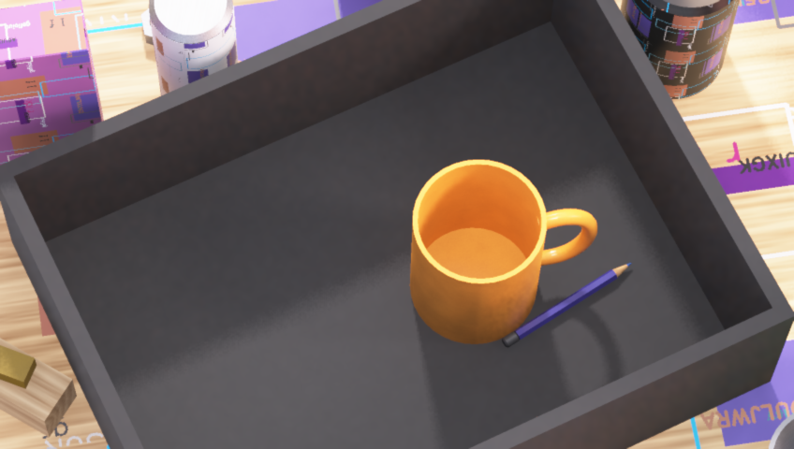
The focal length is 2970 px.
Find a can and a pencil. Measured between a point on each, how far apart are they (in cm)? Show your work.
Can: pixel (191, 39), depth: about 185.0 cm
Pencil: pixel (563, 306), depth: about 191.6 cm
Gap in the image plane: about 28.9 cm
Depth gap = 191.6 - 185.0 = 6.6 cm
Distance = sqrt(gap in the image plane^2 + depth gap^2) = sqrt(28.9^2 + 6.6^2) = 29.6 cm
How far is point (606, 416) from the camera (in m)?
1.800
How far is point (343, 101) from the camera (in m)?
1.959
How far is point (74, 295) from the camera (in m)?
1.922
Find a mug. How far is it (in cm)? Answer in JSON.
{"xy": [483, 242], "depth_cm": 193.5}
